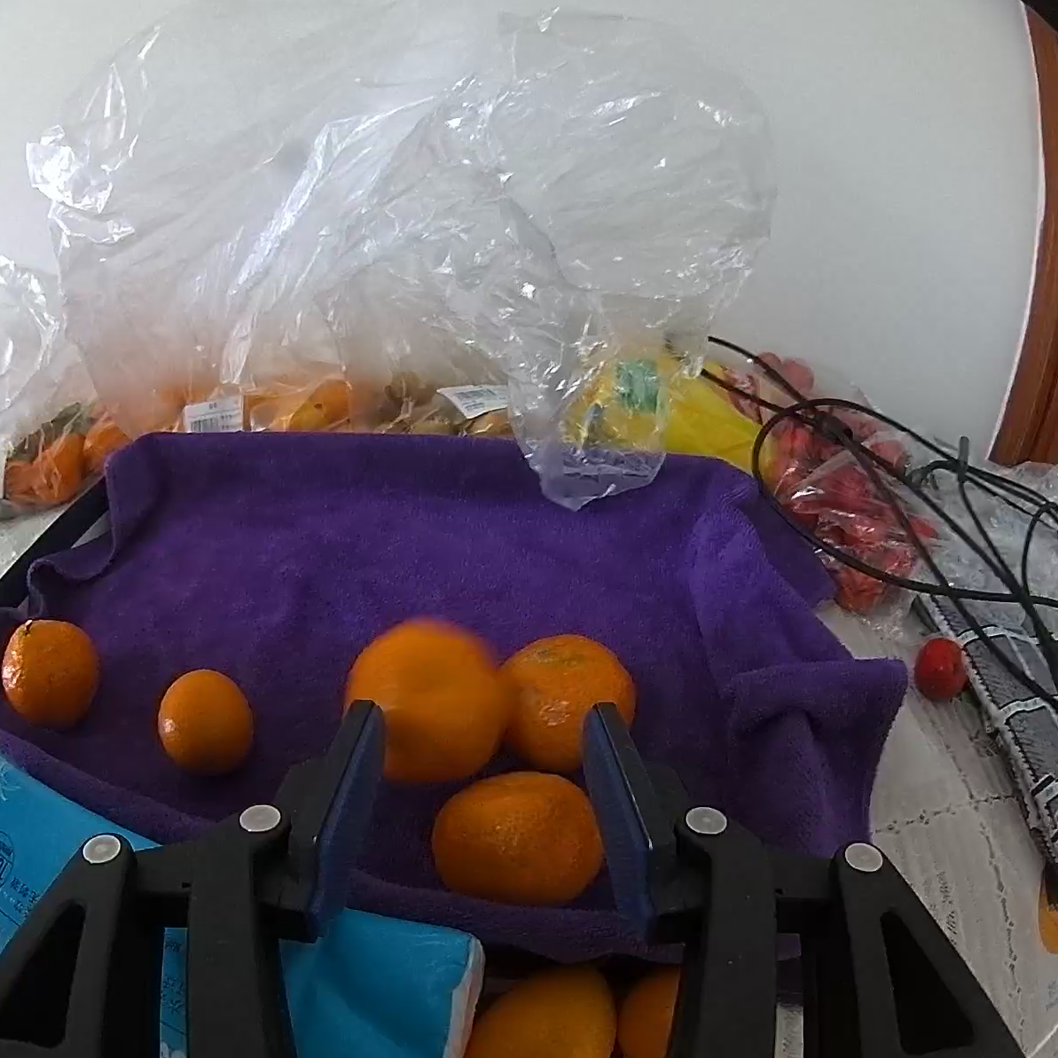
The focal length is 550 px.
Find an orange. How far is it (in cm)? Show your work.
Pixel: (556, 676)
Opposite edges: (564, 634), (576, 769)
Apparent size = sqrt((576 - 564)**2 + (769 - 634)**2) = 136 px
True size ~ 4.0 cm
Distance from the camera = focal length * true size / apparent size = 550 * 4.0 / 136 = 16.2 cm
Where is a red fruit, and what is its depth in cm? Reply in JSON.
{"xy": [941, 668], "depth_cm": 16.6}
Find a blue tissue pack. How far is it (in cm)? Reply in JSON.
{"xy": [384, 996], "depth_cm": 7.0}
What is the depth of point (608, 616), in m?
0.211
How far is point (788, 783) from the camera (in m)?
0.123
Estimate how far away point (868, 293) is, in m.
0.300
